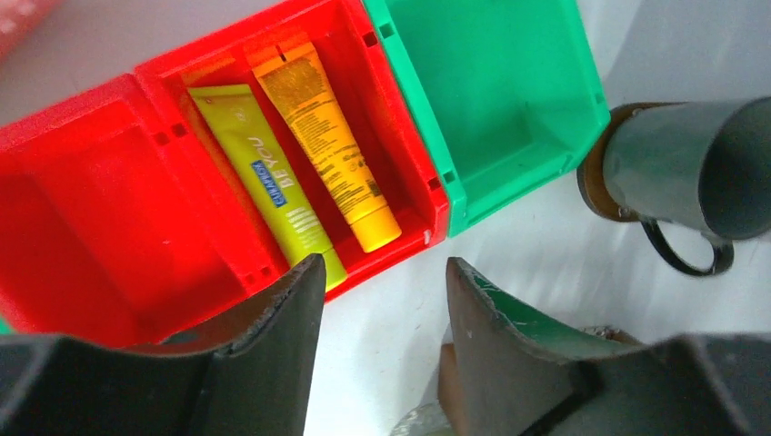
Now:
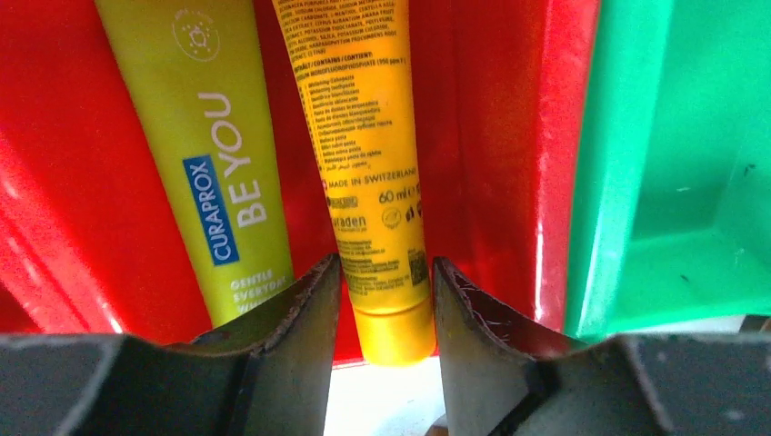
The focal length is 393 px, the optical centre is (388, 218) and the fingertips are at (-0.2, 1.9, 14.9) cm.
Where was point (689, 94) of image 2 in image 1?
[480, 79]
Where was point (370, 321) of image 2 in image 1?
[358, 223]
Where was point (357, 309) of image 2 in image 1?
[350, 220]
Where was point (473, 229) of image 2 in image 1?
[392, 163]
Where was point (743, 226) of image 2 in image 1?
[542, 132]
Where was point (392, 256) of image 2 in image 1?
[359, 184]
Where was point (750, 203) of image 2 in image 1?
[536, 119]
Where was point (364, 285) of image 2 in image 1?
[350, 204]
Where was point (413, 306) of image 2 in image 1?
[378, 208]
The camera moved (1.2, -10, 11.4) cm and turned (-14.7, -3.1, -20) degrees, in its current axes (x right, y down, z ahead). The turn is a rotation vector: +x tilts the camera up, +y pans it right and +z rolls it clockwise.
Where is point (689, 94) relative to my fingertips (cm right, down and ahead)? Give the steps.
Same point in image 1: (480, 79)
Lens distortion: small
With the camera's turn undone = (480, 79) rotated by (14.7, 3.1, 20) degrees = (583, 2)
Parallax in x = 583 - 689 = -106 px
Pixels from centre = 583 - 388 = 195 px
Depth = (focal length * move right - pixels from centre * move ahead) / parallax = (393 * 1.2 - 195 * 11.4) / (-106) = (471.6 - 2223) / (-106) = -1751.4 / (-106) = 16.5 cm
Right of the camera: about 12.8 cm
Down from the camera: about -5.3 cm
From the fingertips = (right, down, depth) - fingertips = (12.8, -5.3, 16.5) - (-0.2, 1.9, 14.9) = (13.0, -7.2, 1.6) cm
If I closed now, would that point be between the fingertips? no
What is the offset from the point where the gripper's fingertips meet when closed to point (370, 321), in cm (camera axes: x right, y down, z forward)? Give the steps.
Same point in image 1: (358, 223)
Lens distortion: small
With the camera's turn undone = (358, 223) rotated by (14.7, 3.1, 20) degrees = (396, 115)
Parallax in y = 115 - 321 = -206 px
Pixels from centre = 115 - 218 = -103 px
Depth = (focal length * move down - pixels from centre * move ahead) / parallax = (393 * (-10) - (-103) * 11.4) / (-206) = (-3930 - (-1174.2)) / (-206) = -2755.8 / (-206) = 13.4 cm
Right of the camera = (x - centre x) * depth / focal length = (370 - 388) * 13.4 / 393 = -0.6 cm
Down from the camera = (y - centre y) * depth / focal length = (321 - 218) * 13.4 / 393 = 3.5 cm
From the fingertips = (right, down, depth) - fingertips = (-0.6, 3.5, 13.4) - (-0.2, 1.9, 14.9) = (-0.4, 1.6, -1.5) cm
If I closed now, would that point be between the fingertips? yes
